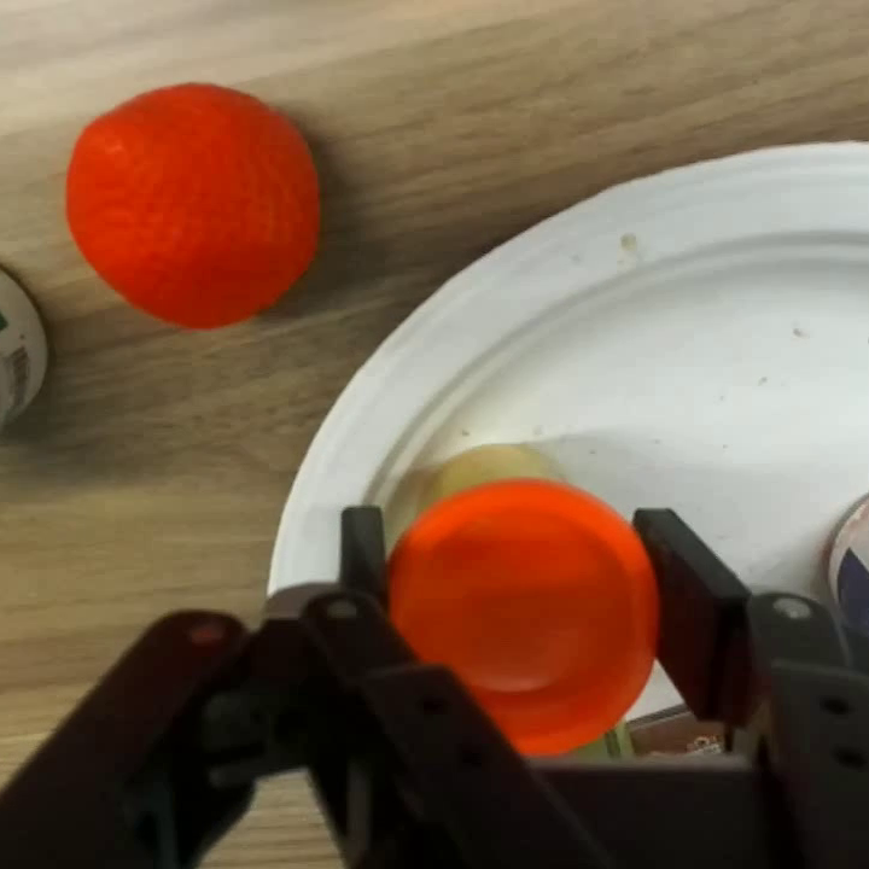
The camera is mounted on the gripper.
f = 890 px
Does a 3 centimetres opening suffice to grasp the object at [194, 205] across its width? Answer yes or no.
no

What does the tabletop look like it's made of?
Wood or wood-look laminate

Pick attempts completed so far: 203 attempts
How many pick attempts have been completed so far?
203 attempts

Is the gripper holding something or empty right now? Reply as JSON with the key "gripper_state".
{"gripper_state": "holding something"}

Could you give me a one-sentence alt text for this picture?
A dark gripper holds a round orange object above a white plate, with a bumpy reddish-orange item on the table nearby.

